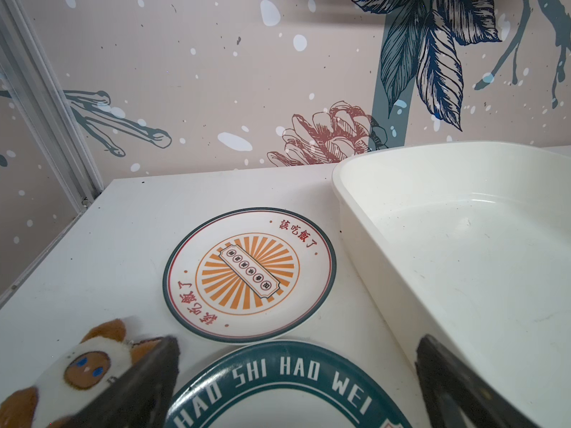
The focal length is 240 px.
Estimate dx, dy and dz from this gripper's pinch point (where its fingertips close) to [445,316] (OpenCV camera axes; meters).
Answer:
(0.082, 0.002, 0.030)

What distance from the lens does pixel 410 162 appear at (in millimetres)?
324

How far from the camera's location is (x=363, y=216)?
0.195 metres

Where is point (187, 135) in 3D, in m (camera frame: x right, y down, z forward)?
(-0.178, -0.135, 0.451)

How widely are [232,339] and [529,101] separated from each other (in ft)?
2.470

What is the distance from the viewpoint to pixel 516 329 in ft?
0.681

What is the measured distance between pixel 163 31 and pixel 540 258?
0.584 metres

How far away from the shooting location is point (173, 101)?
1.377 feet

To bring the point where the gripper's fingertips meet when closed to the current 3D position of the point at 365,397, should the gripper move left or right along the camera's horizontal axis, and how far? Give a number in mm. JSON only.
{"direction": "right", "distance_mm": 52}

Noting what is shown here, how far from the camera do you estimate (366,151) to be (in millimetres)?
518

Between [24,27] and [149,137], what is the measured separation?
185 millimetres

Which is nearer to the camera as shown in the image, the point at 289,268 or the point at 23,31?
the point at 289,268

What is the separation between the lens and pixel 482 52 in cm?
45.1

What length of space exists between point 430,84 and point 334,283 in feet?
1.477

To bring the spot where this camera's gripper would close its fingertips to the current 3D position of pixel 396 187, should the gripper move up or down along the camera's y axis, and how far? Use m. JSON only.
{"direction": "up", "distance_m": 0.084}

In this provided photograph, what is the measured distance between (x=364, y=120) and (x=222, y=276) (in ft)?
1.319

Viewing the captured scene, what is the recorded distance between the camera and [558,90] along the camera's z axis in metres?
0.510

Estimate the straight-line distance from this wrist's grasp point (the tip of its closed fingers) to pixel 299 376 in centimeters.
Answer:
10.9

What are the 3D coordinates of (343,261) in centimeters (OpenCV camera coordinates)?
(6.9, 5.2, 28.1)

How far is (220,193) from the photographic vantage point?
41.0 centimetres

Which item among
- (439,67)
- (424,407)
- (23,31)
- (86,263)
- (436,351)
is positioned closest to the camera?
(436,351)

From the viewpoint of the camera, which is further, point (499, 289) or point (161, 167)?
point (161, 167)

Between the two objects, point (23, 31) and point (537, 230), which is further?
point (23, 31)

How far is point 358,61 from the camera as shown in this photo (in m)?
0.431

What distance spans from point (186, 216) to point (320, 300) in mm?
235

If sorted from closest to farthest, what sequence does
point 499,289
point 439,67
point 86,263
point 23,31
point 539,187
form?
point 499,289, point 86,263, point 539,187, point 23,31, point 439,67

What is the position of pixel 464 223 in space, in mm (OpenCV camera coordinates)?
(251, 13, 325)
